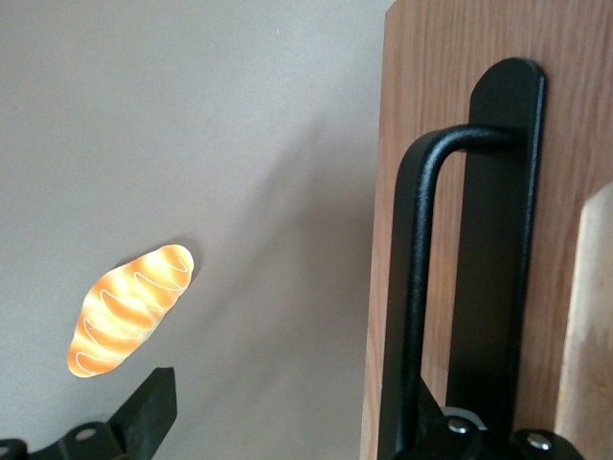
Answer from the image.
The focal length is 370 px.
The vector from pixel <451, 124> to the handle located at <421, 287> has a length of 0.072 metres.
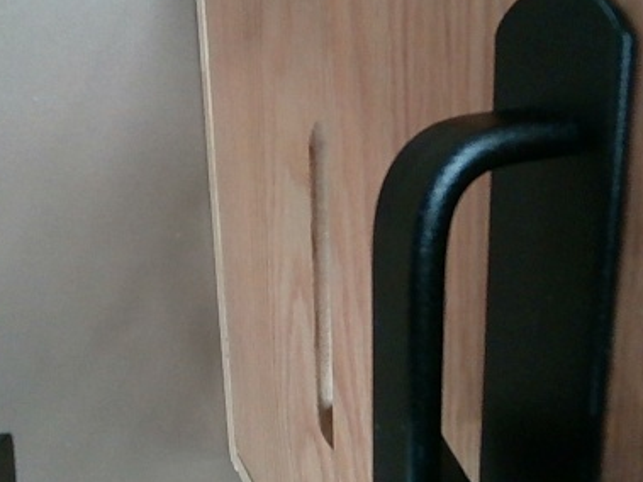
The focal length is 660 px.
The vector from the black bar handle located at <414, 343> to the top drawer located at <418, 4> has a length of 0.089 metres.
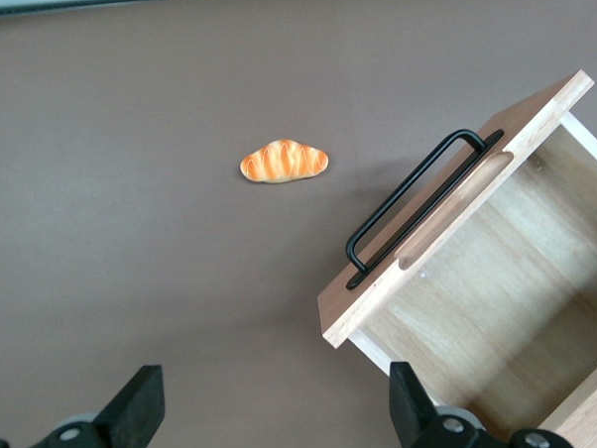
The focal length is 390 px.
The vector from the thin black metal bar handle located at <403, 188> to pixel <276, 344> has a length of 0.379 metres.
